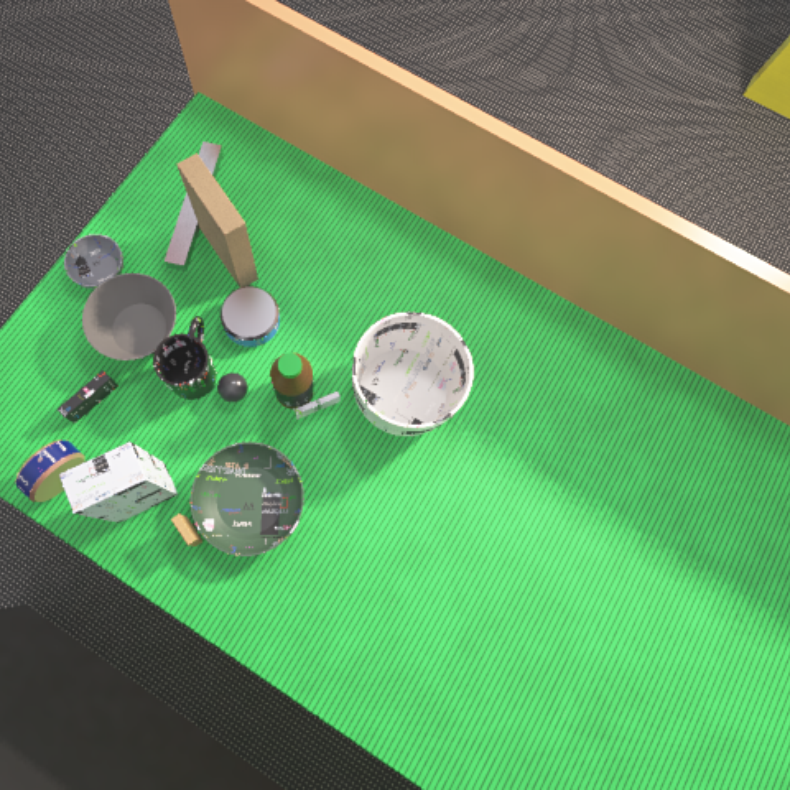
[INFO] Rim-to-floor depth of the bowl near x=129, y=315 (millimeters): 50
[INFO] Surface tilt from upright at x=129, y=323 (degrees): 90
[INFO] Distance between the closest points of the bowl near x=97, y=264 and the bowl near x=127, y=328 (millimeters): 19
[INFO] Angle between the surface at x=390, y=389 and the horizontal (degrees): 0
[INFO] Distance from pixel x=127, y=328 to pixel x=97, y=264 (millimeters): 118
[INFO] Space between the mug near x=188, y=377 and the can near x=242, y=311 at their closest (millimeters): 24
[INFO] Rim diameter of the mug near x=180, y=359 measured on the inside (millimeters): 66
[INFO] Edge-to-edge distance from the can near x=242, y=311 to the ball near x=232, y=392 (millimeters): 47
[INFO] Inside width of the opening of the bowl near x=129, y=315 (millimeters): 126
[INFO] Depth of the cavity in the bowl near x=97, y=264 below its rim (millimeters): 29
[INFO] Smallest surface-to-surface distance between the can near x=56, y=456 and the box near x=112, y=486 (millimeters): 42
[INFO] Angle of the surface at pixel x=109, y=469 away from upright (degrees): 90
